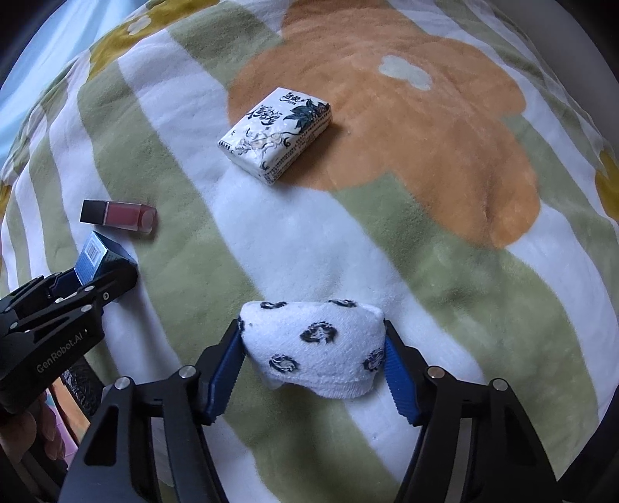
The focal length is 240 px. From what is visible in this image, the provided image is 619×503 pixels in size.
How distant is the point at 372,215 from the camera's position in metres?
0.120

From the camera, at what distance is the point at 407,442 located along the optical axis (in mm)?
83

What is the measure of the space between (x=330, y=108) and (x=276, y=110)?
33mm

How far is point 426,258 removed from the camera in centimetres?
11.4

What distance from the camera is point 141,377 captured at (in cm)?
12.3

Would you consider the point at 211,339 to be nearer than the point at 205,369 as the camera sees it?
No

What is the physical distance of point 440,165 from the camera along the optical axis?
0.373 ft

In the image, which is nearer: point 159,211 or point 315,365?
point 315,365

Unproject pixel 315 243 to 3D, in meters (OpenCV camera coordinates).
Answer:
(0.003, -0.010, 0.125)

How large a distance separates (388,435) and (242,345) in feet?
0.279

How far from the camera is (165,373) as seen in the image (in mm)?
123

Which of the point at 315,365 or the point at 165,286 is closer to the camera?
the point at 315,365

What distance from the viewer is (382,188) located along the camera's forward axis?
120 mm

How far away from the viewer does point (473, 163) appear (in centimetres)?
11.2

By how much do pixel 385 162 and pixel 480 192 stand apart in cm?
6.2

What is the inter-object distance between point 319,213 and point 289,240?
22 mm

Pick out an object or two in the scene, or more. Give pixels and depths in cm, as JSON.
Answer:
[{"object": "blanket", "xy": [426, 271], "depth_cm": 11.4}, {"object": "rolled sock", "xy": [315, 344], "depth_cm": 9.0}]

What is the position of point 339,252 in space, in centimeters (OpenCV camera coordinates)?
(1.5, -0.5, 12.2)
